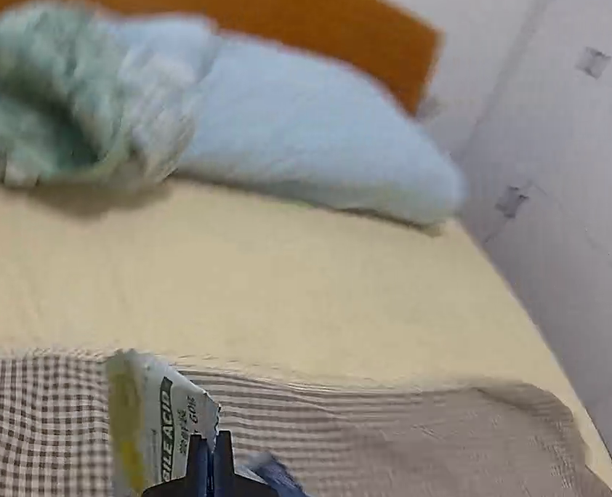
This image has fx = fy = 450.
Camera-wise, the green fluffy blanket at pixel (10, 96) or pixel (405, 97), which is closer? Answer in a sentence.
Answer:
Of the green fluffy blanket at pixel (10, 96) and pixel (405, 97), the one in front from the camera's view is the green fluffy blanket at pixel (10, 96).
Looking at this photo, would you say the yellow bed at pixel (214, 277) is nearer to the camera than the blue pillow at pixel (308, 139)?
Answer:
yes
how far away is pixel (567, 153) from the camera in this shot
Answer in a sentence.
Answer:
Pixel (567, 153) sits 1.66 m from the camera.
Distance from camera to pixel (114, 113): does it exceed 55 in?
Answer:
no
